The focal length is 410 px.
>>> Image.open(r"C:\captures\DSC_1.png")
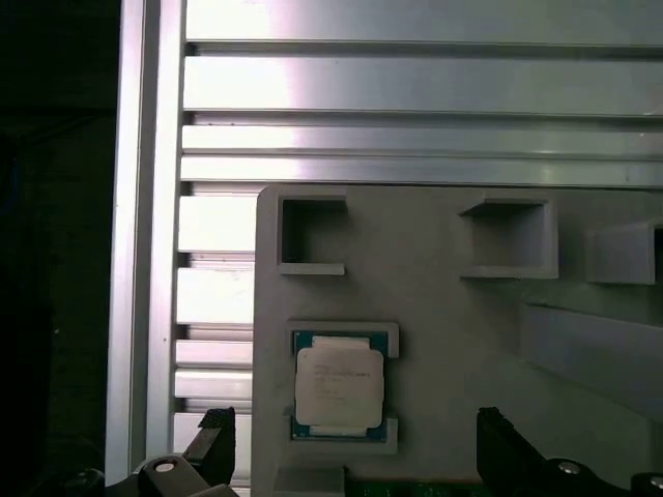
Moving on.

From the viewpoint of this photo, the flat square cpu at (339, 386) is 0.201m away.
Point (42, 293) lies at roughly 1.074m from the camera.
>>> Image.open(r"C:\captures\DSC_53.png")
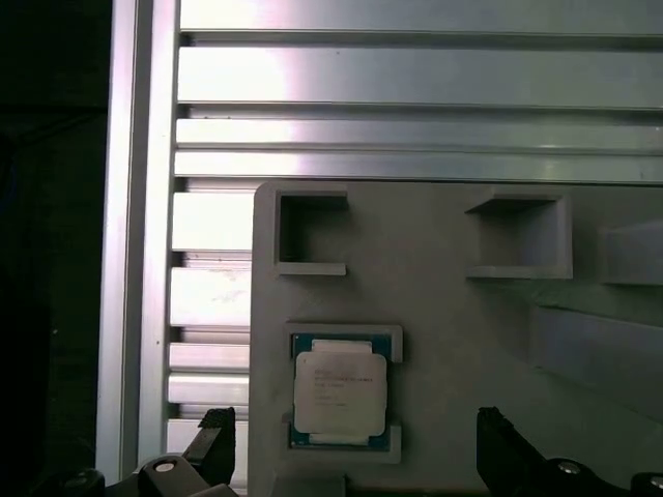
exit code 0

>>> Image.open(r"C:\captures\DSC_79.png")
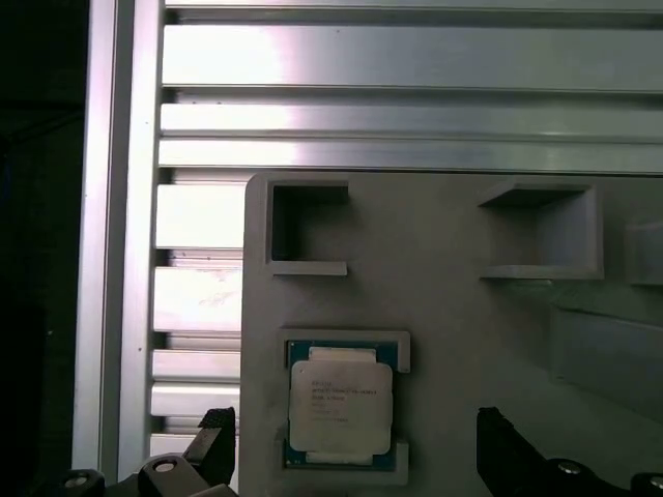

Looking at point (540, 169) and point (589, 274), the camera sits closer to point (589, 274).
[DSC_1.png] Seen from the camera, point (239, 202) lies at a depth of 0.229m.
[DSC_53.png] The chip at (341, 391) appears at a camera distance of 0.191m.
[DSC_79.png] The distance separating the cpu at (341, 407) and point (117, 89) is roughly 0.185m.
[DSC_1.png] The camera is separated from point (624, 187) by 0.225m.
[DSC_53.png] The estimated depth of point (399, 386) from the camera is 0.206m.
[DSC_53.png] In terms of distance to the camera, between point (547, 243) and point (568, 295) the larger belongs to point (568, 295).
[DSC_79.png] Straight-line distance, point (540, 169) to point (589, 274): 0.069m.
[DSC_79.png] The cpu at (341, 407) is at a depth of 0.171m.
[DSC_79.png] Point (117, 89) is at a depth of 0.202m.
